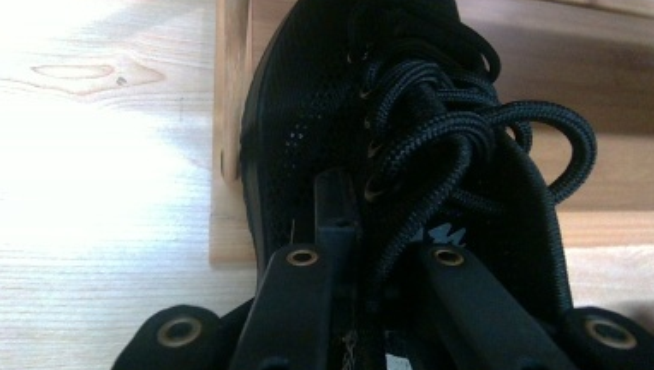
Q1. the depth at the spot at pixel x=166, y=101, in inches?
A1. Around 7.6 inches.

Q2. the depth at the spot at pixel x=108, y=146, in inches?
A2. Around 7.0 inches.

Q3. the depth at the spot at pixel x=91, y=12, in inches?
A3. Around 8.0 inches.

